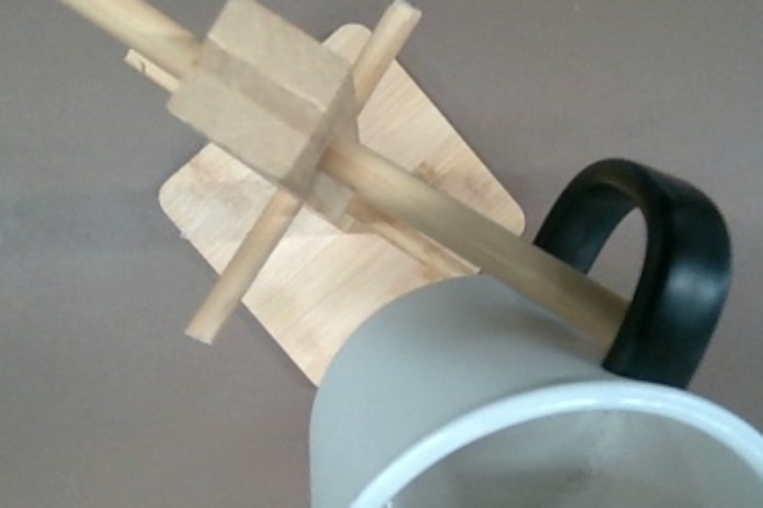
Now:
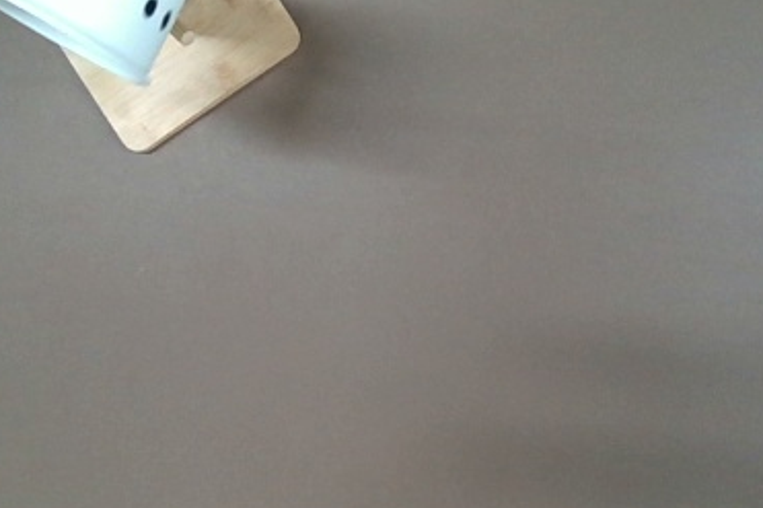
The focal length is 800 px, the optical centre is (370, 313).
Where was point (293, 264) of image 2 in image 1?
hidden
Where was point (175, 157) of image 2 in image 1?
hidden
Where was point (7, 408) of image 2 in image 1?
out of view
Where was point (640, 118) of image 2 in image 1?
out of view
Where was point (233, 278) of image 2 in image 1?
out of view
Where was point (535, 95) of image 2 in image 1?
out of view
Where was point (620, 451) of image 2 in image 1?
out of view
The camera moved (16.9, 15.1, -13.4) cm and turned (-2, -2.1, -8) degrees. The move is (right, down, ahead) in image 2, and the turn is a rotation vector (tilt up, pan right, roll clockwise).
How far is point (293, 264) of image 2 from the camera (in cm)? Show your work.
In image 1: hidden, so can't triangulate
Depth ≈ 62.5 cm
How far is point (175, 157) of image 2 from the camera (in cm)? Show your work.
In image 1: hidden, so can't triangulate
Depth ≈ 62.0 cm
